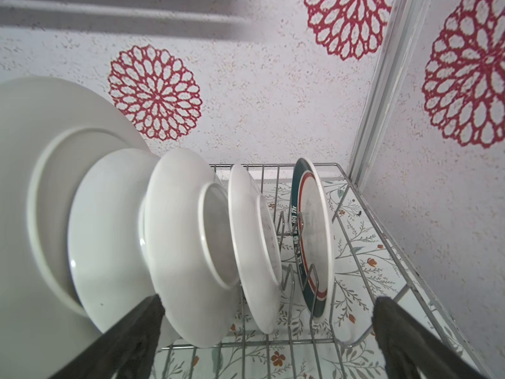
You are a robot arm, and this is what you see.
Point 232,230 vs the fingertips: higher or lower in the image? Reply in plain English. Point 232,230 is higher in the image.
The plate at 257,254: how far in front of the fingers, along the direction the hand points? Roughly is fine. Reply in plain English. About 9 cm along the axis.
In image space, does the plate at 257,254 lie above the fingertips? Yes.
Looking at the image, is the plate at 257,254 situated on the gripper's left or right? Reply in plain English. Going by the photo, left.
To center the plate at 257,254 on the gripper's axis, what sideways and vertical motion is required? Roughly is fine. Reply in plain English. It's 1 cm left and 6 cm down.
